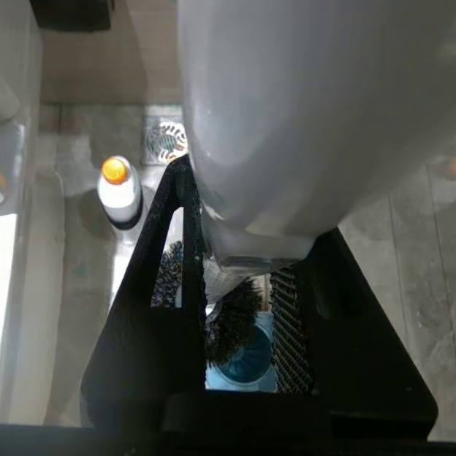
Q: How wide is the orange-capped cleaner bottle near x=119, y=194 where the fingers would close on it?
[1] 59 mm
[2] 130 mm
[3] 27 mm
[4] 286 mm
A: 1
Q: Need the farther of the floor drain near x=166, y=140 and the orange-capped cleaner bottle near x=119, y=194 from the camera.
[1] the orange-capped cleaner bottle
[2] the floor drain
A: 2
